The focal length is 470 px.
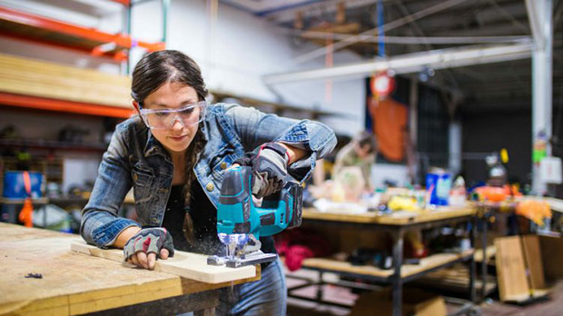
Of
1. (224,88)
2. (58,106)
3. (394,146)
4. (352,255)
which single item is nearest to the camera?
(352,255)

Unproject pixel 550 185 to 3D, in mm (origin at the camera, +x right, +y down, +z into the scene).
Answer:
(3241, 333, 5602)

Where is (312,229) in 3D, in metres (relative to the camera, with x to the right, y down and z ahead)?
(0.24, 0.55, 3.57)

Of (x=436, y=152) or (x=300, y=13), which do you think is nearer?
(x=300, y=13)

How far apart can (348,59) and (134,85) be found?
9769 millimetres

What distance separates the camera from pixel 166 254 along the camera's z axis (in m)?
1.17

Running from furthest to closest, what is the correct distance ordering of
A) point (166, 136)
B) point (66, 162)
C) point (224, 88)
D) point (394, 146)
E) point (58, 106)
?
point (394, 146), point (224, 88), point (66, 162), point (58, 106), point (166, 136)

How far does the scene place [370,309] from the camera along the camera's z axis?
10.3 ft

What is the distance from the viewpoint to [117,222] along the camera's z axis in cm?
135

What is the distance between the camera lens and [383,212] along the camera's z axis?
9.23 ft

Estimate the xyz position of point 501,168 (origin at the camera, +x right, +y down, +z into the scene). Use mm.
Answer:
(2083, 99, 4402)

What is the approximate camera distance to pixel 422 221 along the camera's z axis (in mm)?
2883

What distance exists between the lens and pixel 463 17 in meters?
8.40

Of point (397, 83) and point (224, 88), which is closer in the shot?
point (224, 88)

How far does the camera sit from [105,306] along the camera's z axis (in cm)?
92

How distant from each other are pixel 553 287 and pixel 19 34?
19.8 feet

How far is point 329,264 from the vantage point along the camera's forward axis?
2971mm

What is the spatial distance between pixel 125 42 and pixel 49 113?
1.16 m

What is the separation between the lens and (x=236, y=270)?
1.08 m

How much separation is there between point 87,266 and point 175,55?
594 millimetres

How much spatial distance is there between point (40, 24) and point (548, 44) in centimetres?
581

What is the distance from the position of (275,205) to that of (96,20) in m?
5.27
